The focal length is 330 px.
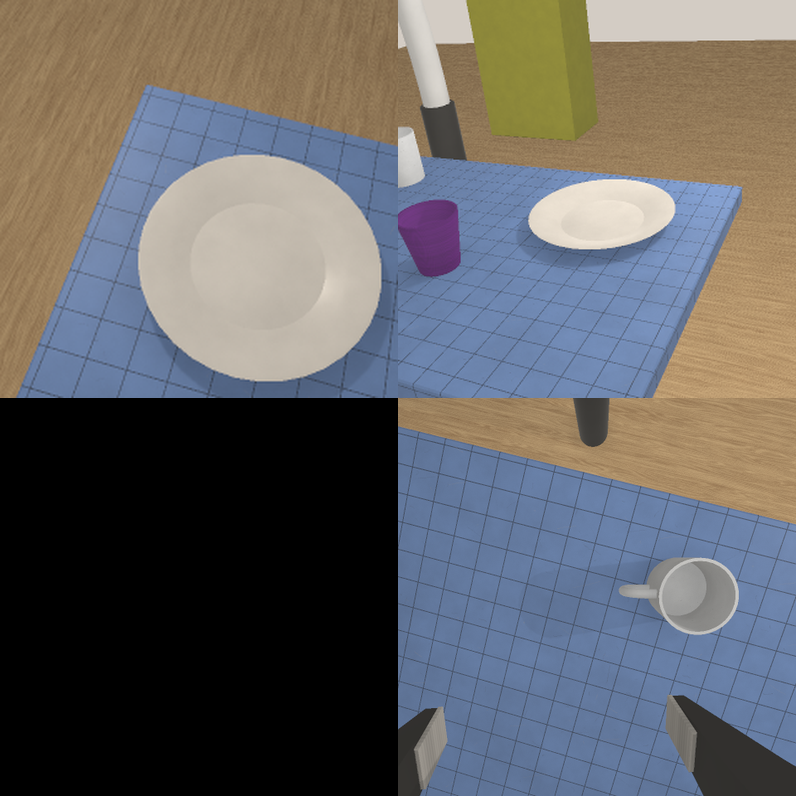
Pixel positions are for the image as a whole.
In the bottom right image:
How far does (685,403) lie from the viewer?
1.040 m

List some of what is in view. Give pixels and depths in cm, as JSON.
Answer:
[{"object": "mug", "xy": [690, 594], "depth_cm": 41.9}]

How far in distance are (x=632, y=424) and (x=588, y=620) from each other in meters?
0.851

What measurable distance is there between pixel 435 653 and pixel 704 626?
0.346m

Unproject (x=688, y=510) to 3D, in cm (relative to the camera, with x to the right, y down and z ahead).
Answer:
(11.0, -10.5, 41.1)

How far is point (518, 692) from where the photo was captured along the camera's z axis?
17.41 inches

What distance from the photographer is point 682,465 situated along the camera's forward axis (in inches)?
41.80

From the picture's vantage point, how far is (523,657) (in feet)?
1.430

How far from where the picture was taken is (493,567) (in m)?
0.422

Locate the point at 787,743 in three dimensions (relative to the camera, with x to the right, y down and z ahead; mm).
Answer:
(243, 187, 445)

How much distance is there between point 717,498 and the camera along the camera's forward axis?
107.3 cm

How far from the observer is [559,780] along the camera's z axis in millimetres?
457

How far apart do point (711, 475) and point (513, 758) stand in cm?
98.0

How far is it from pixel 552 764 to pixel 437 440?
1.486 feet

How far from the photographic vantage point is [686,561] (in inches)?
12.83
